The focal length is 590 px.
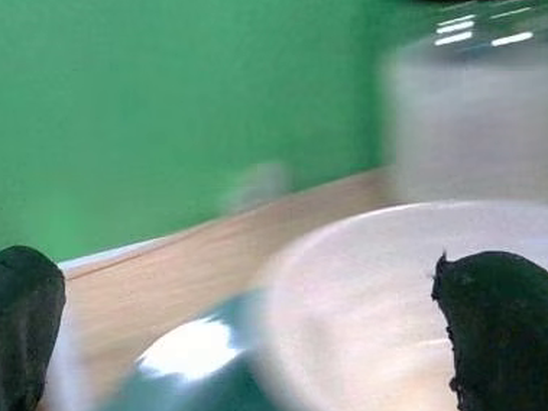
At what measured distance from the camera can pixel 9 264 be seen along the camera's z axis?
8.5 cm

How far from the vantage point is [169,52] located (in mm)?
339

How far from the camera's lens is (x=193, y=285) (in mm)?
321

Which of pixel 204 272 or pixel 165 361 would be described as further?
pixel 204 272

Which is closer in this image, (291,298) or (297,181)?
(291,298)

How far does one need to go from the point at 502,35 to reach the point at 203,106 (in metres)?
0.164

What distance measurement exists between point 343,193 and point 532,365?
31.4 cm

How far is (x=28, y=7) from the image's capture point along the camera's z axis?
0.310m

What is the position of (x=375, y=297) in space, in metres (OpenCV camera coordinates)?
(0.034, 0.032, 0.206)

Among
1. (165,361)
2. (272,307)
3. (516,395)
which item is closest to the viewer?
(516,395)

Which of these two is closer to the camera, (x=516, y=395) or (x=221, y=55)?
(x=516, y=395)

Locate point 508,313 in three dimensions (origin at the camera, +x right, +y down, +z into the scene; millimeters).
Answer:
(32, 15, 83)

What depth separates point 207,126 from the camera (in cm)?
36.0

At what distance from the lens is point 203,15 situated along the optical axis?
0.336m

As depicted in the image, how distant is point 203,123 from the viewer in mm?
359

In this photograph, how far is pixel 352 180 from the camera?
0.398 meters

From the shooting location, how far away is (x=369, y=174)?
1.315 ft

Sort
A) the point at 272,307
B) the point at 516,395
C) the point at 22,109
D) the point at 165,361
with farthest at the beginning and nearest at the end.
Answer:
the point at 22,109 → the point at 165,361 → the point at 272,307 → the point at 516,395

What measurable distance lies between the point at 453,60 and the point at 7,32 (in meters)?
0.235

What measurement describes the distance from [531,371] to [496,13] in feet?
0.795

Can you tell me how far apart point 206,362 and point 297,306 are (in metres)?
0.063

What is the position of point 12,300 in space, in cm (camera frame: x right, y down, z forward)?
(-3.6, 1.3, 7.7)

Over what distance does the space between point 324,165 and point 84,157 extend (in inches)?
6.02
